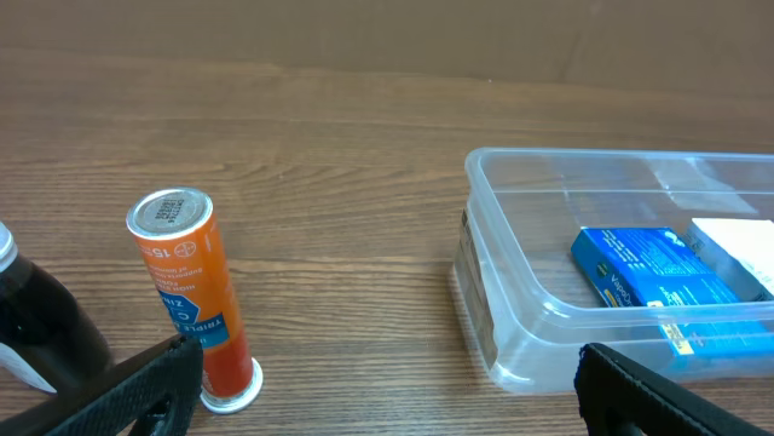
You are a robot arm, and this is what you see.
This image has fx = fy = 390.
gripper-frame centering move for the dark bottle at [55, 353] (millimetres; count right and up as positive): -151, -61
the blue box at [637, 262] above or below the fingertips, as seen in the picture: above
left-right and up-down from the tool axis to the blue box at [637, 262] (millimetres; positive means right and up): +181, -80
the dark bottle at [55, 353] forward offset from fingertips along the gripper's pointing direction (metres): 0.061
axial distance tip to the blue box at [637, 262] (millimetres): 170
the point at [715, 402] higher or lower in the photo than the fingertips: lower
